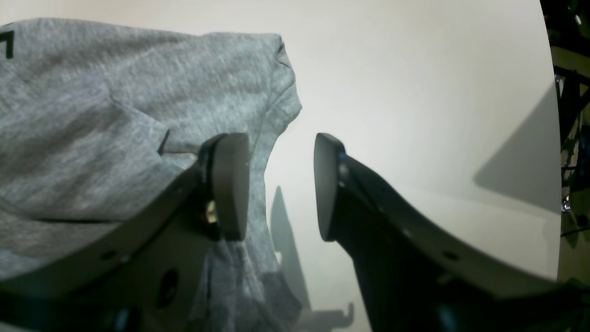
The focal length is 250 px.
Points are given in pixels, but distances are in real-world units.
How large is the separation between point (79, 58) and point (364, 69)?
21.0 cm

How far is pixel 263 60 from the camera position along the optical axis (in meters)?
0.181

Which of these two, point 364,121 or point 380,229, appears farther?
point 364,121

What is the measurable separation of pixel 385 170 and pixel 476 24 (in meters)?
0.202

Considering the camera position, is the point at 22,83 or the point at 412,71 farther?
the point at 412,71

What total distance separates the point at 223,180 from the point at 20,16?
195mm

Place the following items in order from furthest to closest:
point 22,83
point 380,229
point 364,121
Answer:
point 364,121
point 22,83
point 380,229

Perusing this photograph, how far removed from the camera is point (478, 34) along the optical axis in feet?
0.887

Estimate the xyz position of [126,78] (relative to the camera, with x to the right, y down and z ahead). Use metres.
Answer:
(-0.110, -0.057, 0.163)

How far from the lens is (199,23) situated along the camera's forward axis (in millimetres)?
187

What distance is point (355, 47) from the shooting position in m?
0.224

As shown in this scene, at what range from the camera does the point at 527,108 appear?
0.284 meters

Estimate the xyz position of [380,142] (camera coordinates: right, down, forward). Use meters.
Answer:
(0.075, -0.021, 0.224)

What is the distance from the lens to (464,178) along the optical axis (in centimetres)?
24.9

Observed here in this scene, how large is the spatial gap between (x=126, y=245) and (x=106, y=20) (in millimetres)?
184

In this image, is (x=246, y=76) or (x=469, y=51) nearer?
(x=246, y=76)

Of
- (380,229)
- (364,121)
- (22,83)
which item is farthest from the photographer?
(364,121)

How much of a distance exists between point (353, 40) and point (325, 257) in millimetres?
188

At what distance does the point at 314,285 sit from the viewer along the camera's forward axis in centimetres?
19.8

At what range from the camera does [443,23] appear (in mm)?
257

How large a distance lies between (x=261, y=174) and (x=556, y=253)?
0.348 meters

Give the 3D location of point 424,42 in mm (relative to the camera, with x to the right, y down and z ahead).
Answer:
(127, -122, 248)

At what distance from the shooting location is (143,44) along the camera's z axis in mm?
170
